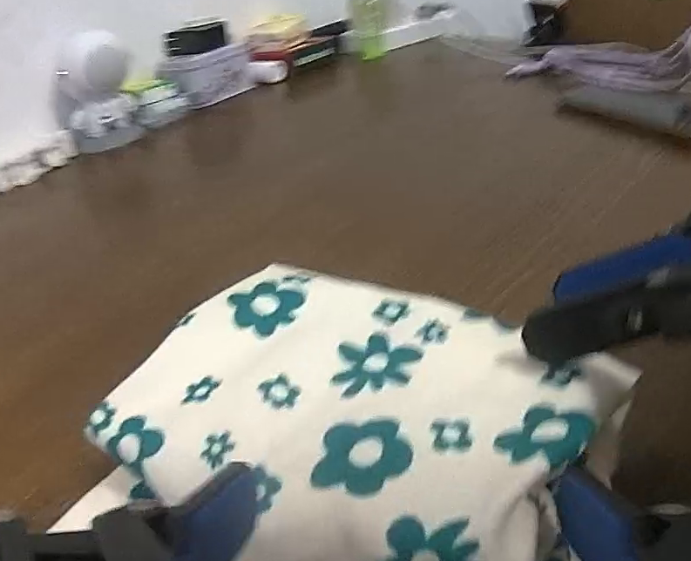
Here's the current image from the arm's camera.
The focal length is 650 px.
Is point [238, 173] or is the folded garment near [373, 434] the farther one from the camera? Format: JSON

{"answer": "point [238, 173]"}

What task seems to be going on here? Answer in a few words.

Folding or handling a cloth

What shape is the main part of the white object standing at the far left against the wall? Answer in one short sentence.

Its main part is round, like a ball.

If I'm looking through this camera, how far away is point [561, 427] in millimetres? Format: JSON

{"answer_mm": 176}

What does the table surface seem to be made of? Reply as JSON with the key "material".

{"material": "wood"}

From the folded garment near [373, 434], how far is point [48, 167] in millimetres? Format: JSON

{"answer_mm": 599}

